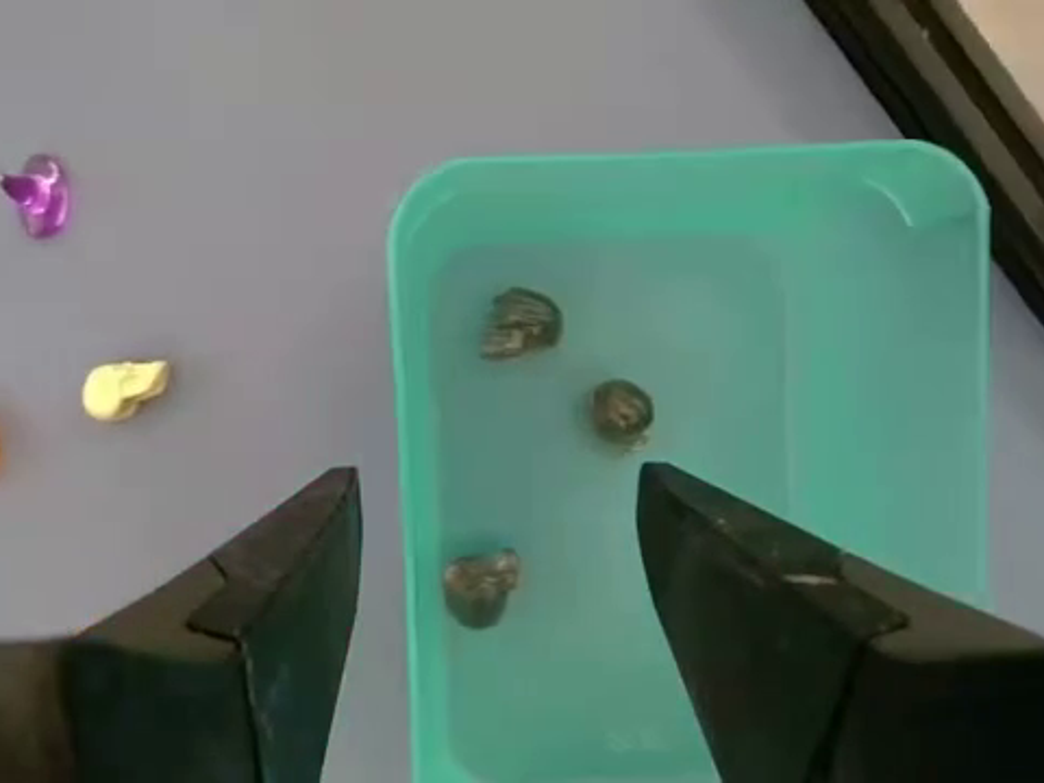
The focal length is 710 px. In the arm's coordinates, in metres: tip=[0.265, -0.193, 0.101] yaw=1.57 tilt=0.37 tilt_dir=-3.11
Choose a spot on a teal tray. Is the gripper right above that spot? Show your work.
Teal tray: pixel (945, 392)
Where the gripper would land: (468, 455)
Error right in the image ≈ 0.103 m
Error up in the image ≈ 0.019 m
Image right, in the arm's axes = (cos(yaw), sin(yaw)) = (cos(1.57), sin(1.57)) = (0.001, 1.000)
Image up, in the arm's axes = (-sin(yaw), cos(yaw)) = (-1.000, 0.001)
Move = error right * image right + error up * image up = 0.103 * (0.001, 1.000) + 0.019 * (-1.000, 0.001) = (-0.019, 0.103) m
New position = tip + move = (0.265, -0.193) + (-0.019, 0.103) = (0.246, -0.090) m
Length of the move = sqrt((-0.019)^2 + 0.103^2) = 0.105 m
Lined up (within 0.02 m)? 0.105 >= 0.02, so no
